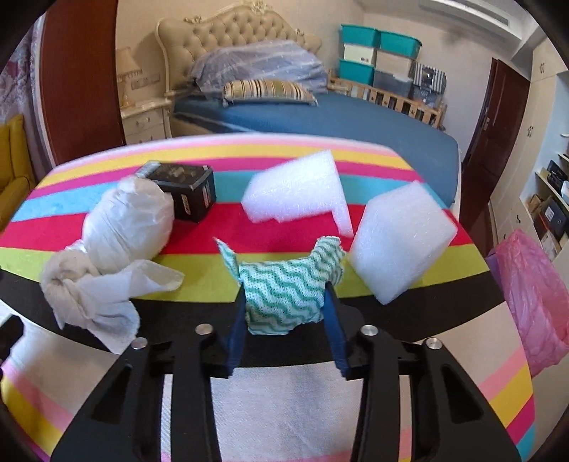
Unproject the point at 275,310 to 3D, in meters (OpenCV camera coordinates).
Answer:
(-0.006, 0.038, 0.105)

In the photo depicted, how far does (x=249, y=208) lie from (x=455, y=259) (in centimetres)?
22.1

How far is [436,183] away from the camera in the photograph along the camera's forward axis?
622mm

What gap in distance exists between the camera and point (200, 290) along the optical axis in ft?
0.473

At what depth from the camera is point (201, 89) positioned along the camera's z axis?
122.8 centimetres

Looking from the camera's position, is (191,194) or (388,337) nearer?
(388,337)

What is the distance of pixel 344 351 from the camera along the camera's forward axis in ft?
0.235

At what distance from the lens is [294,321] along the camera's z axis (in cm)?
10.8

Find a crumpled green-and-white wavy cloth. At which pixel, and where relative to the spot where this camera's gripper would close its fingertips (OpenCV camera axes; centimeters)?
(280, 277), offset (-0.4, -1.5, -2.1)

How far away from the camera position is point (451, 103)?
7.712 feet

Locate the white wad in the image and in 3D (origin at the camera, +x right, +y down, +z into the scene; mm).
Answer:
(124,220), at (-106, -9, 115)

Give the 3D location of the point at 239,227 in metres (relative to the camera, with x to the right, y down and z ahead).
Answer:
(-0.043, -0.007, 0.193)

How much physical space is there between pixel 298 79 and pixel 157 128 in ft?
3.995

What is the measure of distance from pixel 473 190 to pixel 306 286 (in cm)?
342.3

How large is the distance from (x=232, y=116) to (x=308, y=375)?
1220 mm

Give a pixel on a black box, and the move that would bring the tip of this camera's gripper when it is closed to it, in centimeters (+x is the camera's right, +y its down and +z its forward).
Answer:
(185, 192), offset (-8.8, -7.3, 4.3)

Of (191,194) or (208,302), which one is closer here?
(208,302)

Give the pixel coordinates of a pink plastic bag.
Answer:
(533, 298)

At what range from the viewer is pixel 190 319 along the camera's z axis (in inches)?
4.98

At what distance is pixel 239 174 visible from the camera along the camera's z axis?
0.257m

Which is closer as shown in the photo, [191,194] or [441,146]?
[191,194]

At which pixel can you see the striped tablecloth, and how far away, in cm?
(277, 401), 9.6 cm
